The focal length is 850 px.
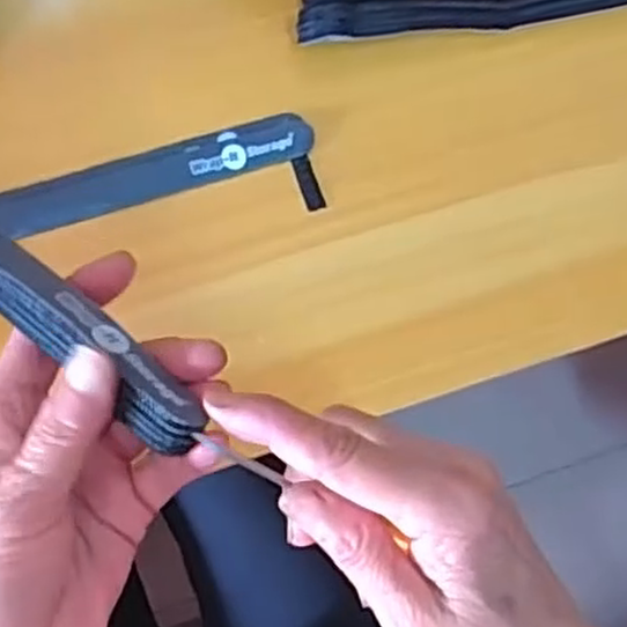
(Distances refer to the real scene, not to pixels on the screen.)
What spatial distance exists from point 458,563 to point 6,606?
0.135m

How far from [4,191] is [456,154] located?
0.244 meters

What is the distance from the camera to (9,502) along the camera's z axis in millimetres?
240

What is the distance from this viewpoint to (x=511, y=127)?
0.495 meters

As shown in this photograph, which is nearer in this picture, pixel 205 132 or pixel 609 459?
pixel 205 132

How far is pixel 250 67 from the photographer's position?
19.05 inches

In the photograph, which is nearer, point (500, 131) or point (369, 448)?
point (369, 448)

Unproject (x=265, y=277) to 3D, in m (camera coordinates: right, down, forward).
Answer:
(-0.026, -0.018, 0.449)

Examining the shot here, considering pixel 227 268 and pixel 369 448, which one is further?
pixel 227 268

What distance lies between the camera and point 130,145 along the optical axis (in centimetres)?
46.5

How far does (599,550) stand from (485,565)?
0.765 metres

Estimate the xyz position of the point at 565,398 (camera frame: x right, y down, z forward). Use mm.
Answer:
(268, 94, 942)

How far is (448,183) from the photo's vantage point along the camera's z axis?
0.481 m

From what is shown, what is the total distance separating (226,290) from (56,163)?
0.379ft

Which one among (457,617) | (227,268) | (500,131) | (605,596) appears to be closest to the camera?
(457,617)

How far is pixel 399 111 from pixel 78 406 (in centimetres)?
29.3

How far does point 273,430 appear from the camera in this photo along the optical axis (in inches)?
9.92

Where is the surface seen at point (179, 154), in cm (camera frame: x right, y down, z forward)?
(-7.2, -8.4, 46.1)

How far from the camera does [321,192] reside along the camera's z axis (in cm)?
46.7

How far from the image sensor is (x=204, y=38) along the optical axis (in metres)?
0.488

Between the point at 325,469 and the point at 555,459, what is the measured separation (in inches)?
29.24

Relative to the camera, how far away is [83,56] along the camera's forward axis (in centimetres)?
48.0

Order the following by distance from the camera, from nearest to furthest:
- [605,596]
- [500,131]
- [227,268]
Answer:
[227,268], [500,131], [605,596]
